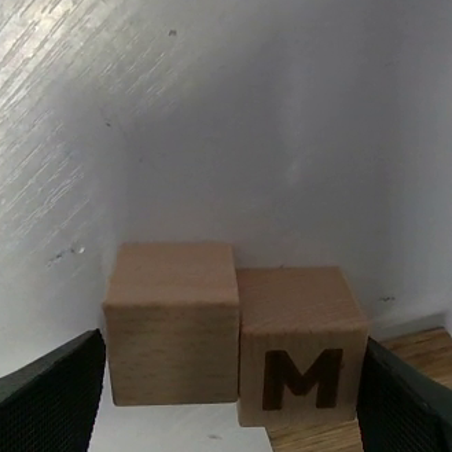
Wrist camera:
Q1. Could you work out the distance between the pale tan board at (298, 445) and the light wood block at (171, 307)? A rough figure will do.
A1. ~7 cm

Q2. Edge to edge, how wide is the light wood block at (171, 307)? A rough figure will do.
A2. ~3 cm

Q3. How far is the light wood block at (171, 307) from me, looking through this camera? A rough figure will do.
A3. ~12 cm

